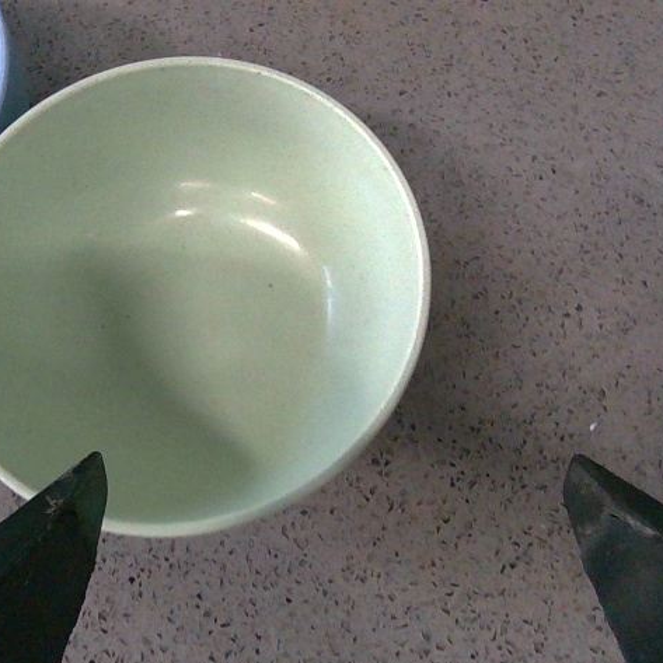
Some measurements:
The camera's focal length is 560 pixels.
[request] Is the pale mint-green matte bowl located at [178, 274] beyond where the jaws end up after a 80 millimeters advance along their pointing direction? Answer yes or no.
[reply] yes
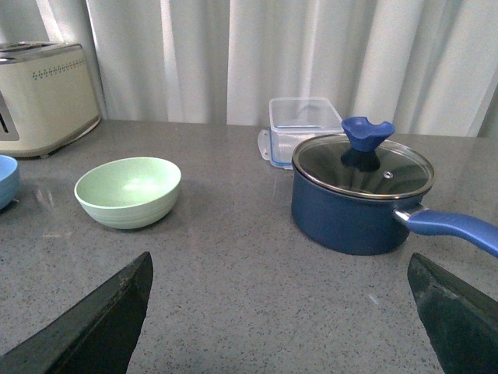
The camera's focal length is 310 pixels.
[request] Is the pale mint-green matte bowl located at [127, 192] beyond where the jaws end up after a 600 millimeters advance along their pointing direction? Answer yes or no.
[reply] no
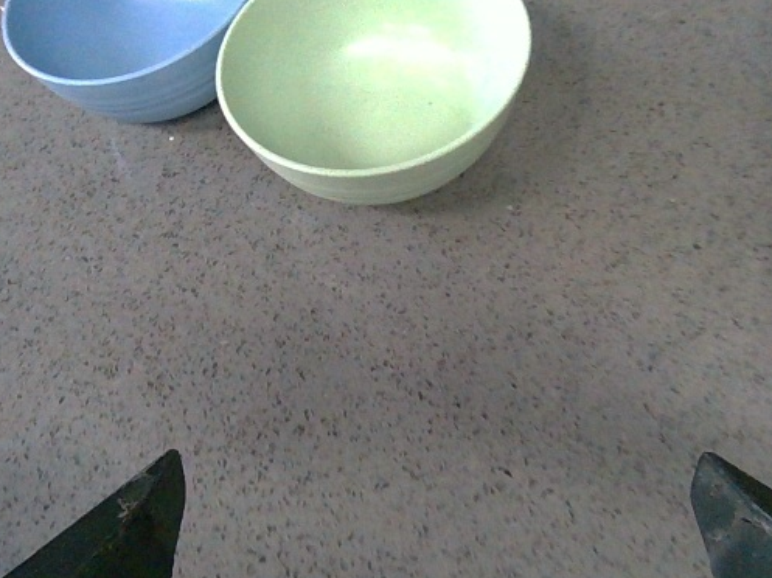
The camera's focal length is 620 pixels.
[request] Is the pale mint-green matte bowl located at [370, 69] beyond where the jaws end up after a 400 millimeters advance along their pointing direction? Answer yes or no.
[reply] no
